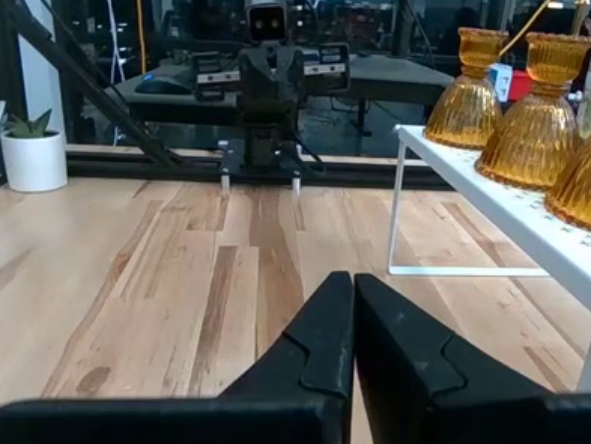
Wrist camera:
**camera to the surface at (284,23) distance pls**
Close to 0.557 meters.

**I need to know which is nearer the camera, the surface at (286,371) or the surface at (77,393).**
It's the surface at (286,371).

**Determine the distance from the surface at (77,393) to the surface at (109,261).**
Roughly 0.194 meters.

